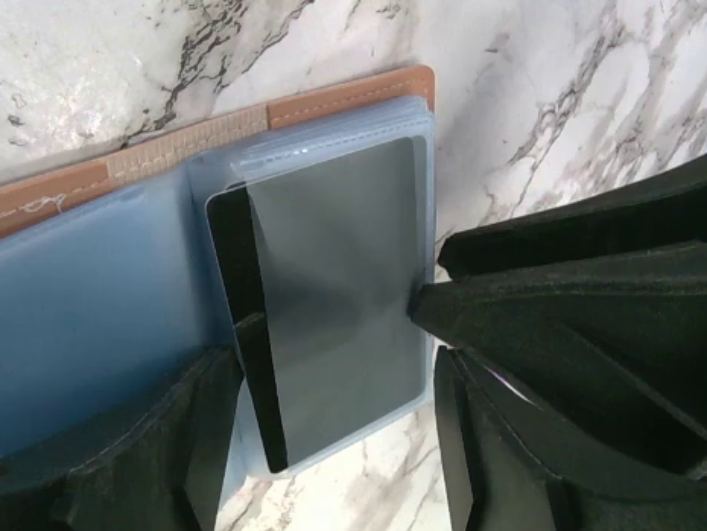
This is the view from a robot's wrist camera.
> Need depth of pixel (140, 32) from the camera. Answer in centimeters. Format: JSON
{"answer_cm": 11.7}
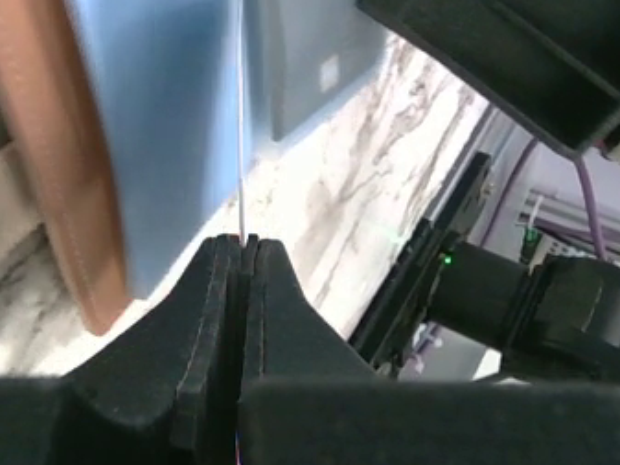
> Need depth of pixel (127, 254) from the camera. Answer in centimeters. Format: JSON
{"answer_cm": 16.9}
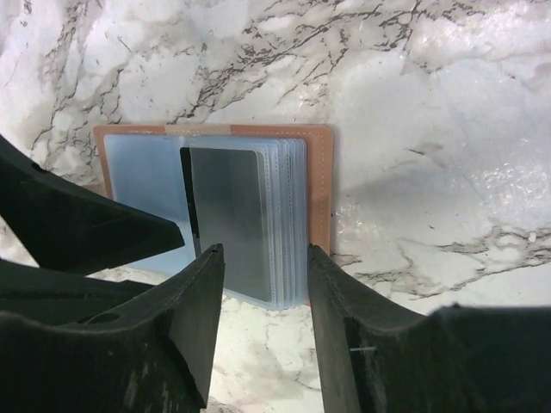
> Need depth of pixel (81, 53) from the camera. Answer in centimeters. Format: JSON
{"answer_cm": 21.4}
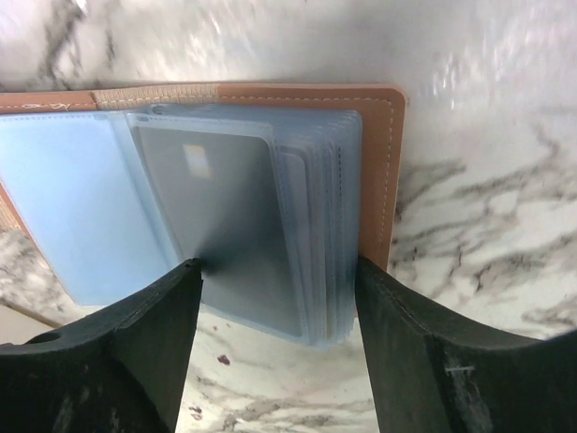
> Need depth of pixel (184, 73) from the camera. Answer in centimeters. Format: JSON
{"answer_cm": 11.9}
